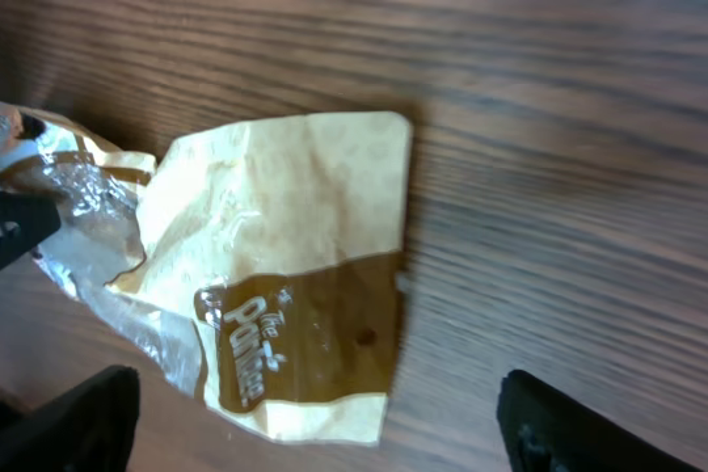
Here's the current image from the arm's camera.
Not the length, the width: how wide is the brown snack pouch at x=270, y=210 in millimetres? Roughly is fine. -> 91 millimetres
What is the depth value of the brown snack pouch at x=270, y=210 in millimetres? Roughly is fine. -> 131 millimetres
